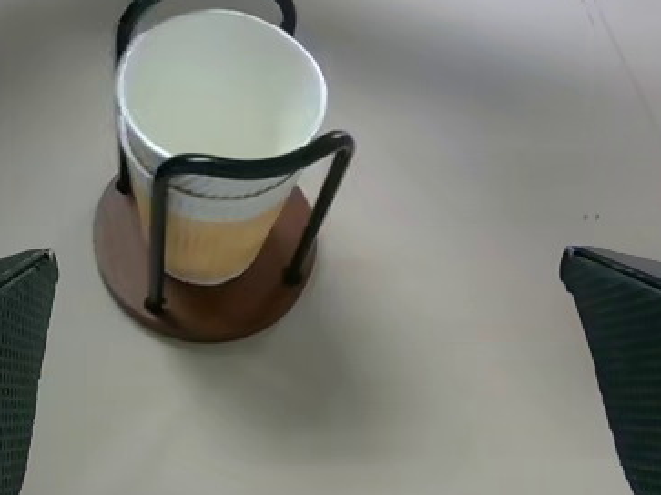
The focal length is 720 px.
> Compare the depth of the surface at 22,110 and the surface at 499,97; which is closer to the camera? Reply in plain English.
Of the surface at 22,110 and the surface at 499,97, the one in front from the camera's view is the surface at 22,110.
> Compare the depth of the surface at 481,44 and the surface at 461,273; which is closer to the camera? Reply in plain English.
Of the surface at 481,44 and the surface at 461,273, the one in front from the camera's view is the surface at 461,273.
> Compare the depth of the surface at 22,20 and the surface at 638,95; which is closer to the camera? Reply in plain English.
Of the surface at 22,20 and the surface at 638,95, the one in front from the camera's view is the surface at 22,20.
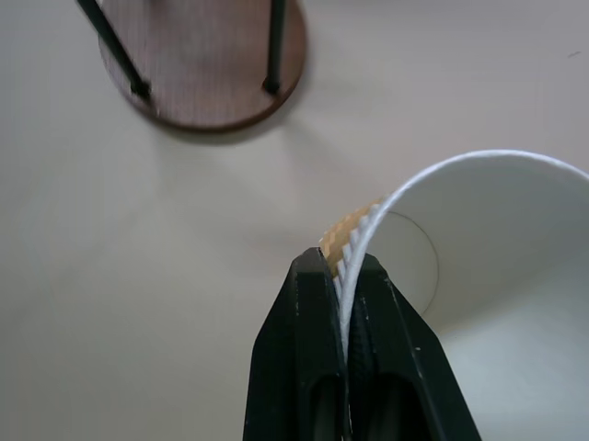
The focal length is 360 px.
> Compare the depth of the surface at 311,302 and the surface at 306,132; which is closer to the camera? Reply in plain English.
Of the surface at 311,302 and the surface at 306,132, the one in front from the camera's view is the surface at 311,302.
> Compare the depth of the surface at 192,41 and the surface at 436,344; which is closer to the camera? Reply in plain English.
Of the surface at 192,41 and the surface at 436,344, the one in front from the camera's view is the surface at 436,344.
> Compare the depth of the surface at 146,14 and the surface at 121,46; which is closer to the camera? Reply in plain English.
Of the surface at 146,14 and the surface at 121,46, the one in front from the camera's view is the surface at 121,46.
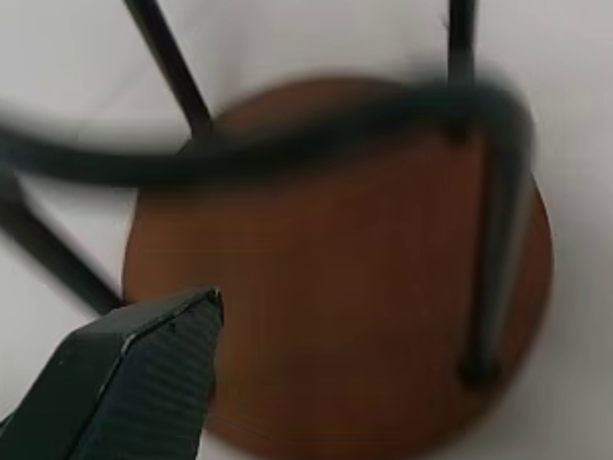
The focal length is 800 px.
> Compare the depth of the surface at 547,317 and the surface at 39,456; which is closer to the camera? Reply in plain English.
Of the surface at 547,317 and the surface at 39,456, the one in front from the camera's view is the surface at 39,456.
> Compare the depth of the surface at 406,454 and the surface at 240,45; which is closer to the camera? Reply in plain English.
Of the surface at 406,454 and the surface at 240,45, the one in front from the camera's view is the surface at 406,454.
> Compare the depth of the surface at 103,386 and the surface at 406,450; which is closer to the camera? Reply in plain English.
Of the surface at 103,386 and the surface at 406,450, the one in front from the camera's view is the surface at 103,386.
